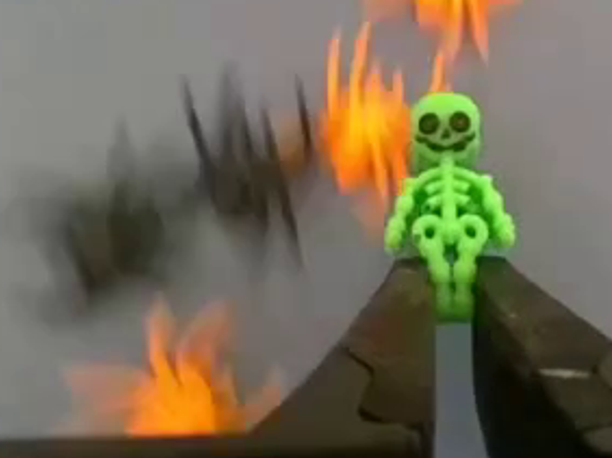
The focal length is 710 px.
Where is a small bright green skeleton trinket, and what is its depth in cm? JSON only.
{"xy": [454, 220], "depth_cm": 10.3}
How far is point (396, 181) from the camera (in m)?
0.13
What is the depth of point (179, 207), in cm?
12.6
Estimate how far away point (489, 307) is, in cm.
8.9
